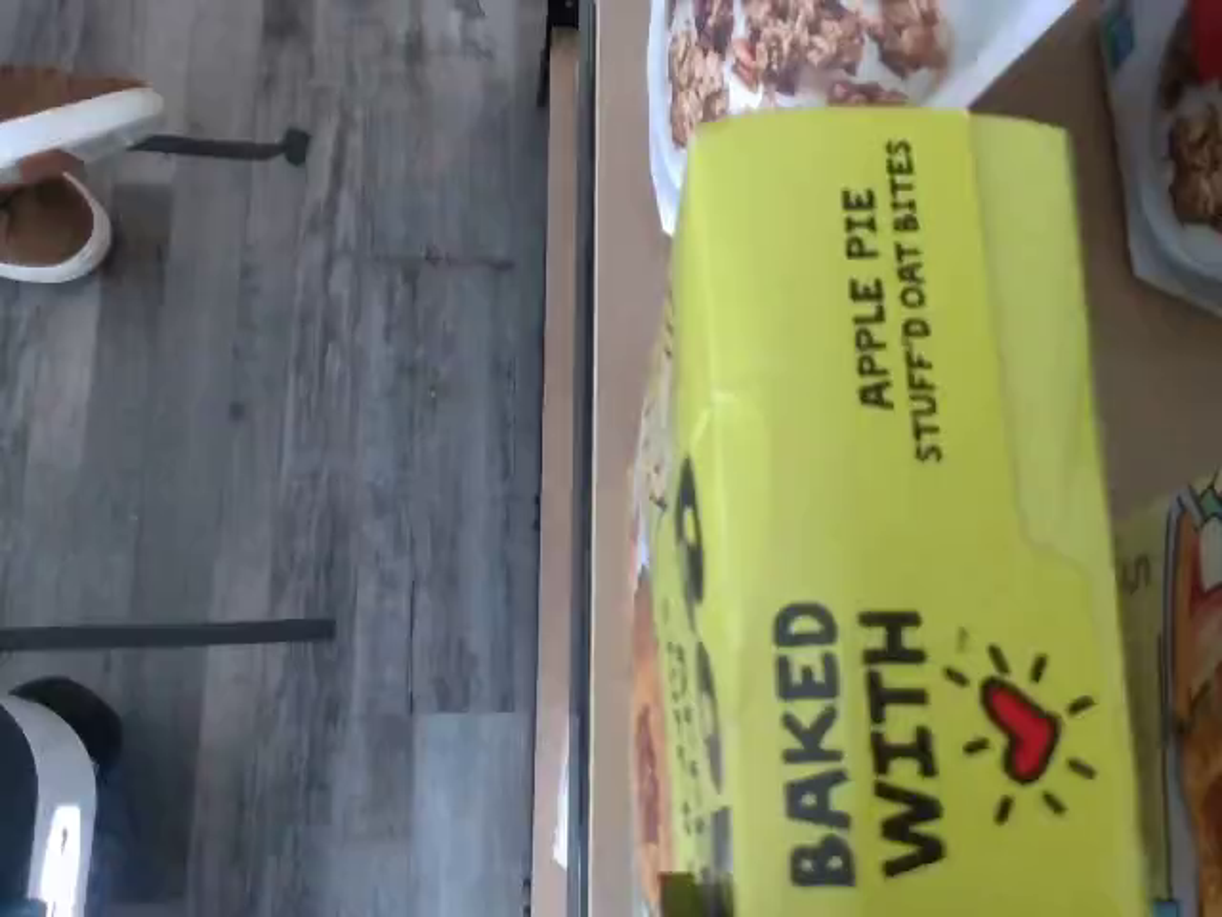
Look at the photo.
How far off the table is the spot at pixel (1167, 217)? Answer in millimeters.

20 millimetres

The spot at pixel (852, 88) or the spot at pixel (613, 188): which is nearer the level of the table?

the spot at pixel (613, 188)

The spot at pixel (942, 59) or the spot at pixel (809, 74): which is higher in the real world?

the spot at pixel (942, 59)

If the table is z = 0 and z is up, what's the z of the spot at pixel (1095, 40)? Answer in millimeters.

0 millimetres

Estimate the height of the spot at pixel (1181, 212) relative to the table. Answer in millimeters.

25 millimetres

